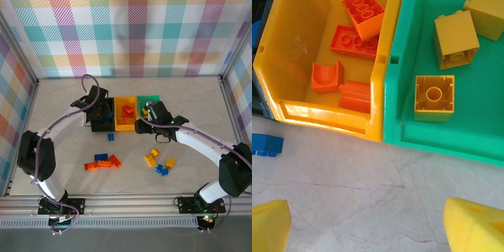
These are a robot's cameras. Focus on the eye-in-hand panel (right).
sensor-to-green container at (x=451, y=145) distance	0.174 m
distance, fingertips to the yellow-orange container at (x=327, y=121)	0.128 m
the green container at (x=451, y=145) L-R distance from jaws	Right by 0.072 m
